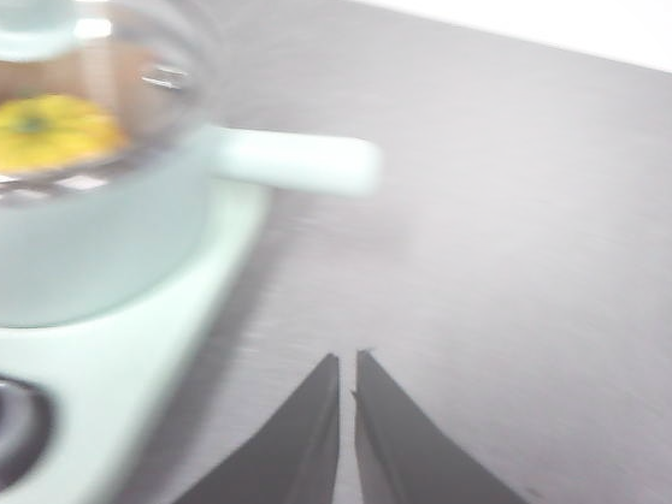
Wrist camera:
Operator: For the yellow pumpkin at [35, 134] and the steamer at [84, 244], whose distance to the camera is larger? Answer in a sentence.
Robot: Of the yellow pumpkin at [35, 134] and the steamer at [84, 244], the more remote from the camera is the yellow pumpkin.
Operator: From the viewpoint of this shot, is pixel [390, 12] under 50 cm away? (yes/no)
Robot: no
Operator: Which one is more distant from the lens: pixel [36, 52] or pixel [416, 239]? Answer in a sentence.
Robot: Of the pair pixel [36, 52] and pixel [416, 239], the one farther out is pixel [416, 239].
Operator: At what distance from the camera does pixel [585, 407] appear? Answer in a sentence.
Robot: The camera depth at pixel [585, 407] is 32.8 cm.
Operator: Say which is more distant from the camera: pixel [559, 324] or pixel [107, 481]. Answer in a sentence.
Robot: Out of pixel [559, 324] and pixel [107, 481], the one further from the camera is pixel [559, 324].
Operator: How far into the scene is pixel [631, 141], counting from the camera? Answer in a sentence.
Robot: The estimated depth of pixel [631, 141] from the camera is 52.8 cm.
